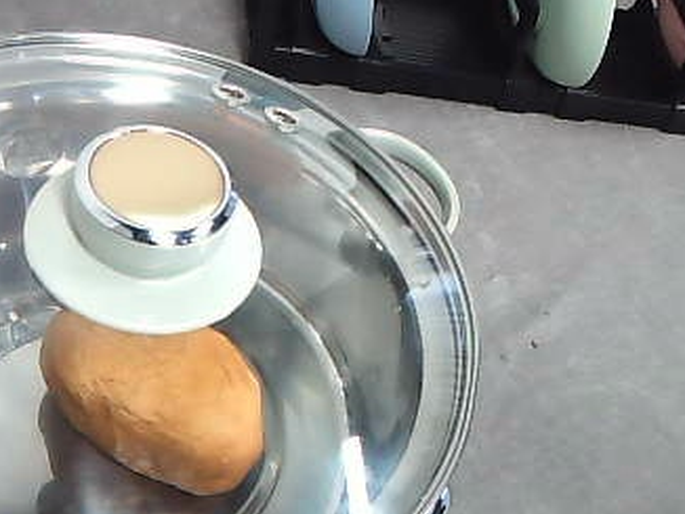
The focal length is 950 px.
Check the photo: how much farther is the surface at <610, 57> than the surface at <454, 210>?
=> about 30.5 centimetres
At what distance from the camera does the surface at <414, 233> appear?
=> about 38.5 centimetres
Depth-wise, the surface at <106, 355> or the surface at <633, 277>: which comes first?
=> the surface at <106, 355>
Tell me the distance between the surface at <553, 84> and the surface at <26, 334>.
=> about 41.1 centimetres
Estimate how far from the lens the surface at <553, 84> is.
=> about 67.3 centimetres
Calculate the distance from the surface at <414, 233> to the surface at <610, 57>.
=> about 41.0 centimetres
